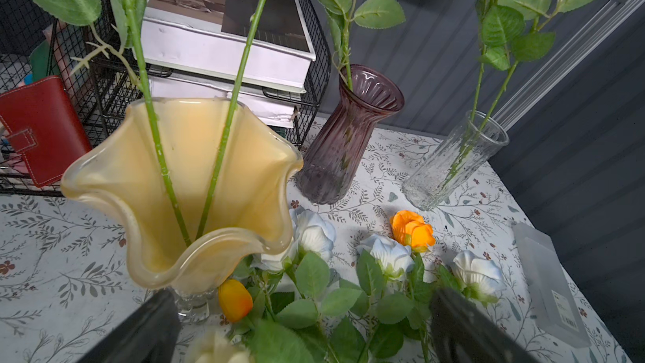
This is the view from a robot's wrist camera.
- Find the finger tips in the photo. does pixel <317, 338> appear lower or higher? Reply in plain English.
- In the photo, pixel <317, 338> appears lower than the finger tips.
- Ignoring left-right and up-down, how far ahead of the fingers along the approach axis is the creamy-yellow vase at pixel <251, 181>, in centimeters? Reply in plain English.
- The forward distance from the fingertips along the approach axis to the creamy-yellow vase at pixel <251, 181> is 14.3 cm.
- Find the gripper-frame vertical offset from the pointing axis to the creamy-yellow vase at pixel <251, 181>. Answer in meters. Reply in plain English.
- For the arm to point straight at the creamy-yellow vase at pixel <251, 181>, its up/down shift in gripper coordinates is 0.045 m down.
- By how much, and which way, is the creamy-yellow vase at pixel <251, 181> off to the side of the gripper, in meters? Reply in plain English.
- Measured left/right from the fingertips, the creamy-yellow vase at pixel <251, 181> sits 0.047 m to the left.
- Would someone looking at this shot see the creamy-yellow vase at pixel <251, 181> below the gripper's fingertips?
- No.
